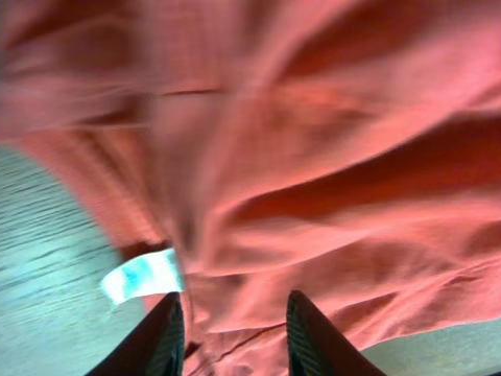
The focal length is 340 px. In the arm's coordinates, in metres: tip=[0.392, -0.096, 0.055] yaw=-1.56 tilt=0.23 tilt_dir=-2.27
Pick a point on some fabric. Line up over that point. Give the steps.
Fabric: at (321, 140)
Spot straight below the gripper: (221, 236)
Gap right in the picture: about 0.031 m
Gap up in the picture: about 0.035 m
Picture right, in the arm's axes = (cos(yaw), sin(yaw)) = (cos(-1.56), sin(-1.56)) = (0.011, -1.000)
Picture up, in the arm's axes = (-sin(yaw), cos(yaw)) = (1.000, 0.011)
Move = gap right * picture right + gap up * picture up = 0.031 * (0.011, -1.000) + 0.035 * (1.000, 0.011) = (0.035, -0.031) m
Goal = tip + move = (0.392, -0.096) + (0.035, -0.031) = (0.427, -0.127) m
Length of the move = sqrt(0.035^2 + (-0.031)^2) = 0.047 m
Lined up to begin with (within 0.02 m)? 0.047 >= 0.02, so no
